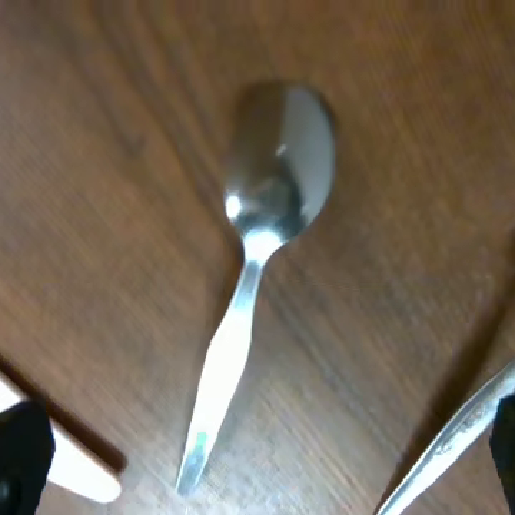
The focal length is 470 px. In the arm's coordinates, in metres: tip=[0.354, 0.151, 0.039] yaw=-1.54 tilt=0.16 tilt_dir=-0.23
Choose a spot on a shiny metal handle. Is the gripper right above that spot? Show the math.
Shiny metal handle: at (228, 349)
Spot straight below the gripper: (266, 321)
Gap right in the picture: about -0.011 m
Gap up in the picture: about -0.010 m
Picture right, in the arm's axes = (cos(yaw), sin(yaw)) = (cos(-1.54), sin(-1.54)) = (0.031, -1.000)
Picture up, in the arm's axes = (-sin(yaw), cos(yaw)) = (1.000, 0.031)
Move = gap right * picture right + gap up * picture up = -0.011 * (0.031, -1.000) + (-0.010) * (1.000, 0.031) = (-0.010, 0.011) m
Goal = tip + move = (0.354, 0.151) + (-0.010, 0.011) = (0.344, 0.162) m
Distance to move = sqrt((-0.010)^2 + 0.011^2) = 0.015 m
Lined up (within 0.02 m)? 0.015 < 0.02, so yes
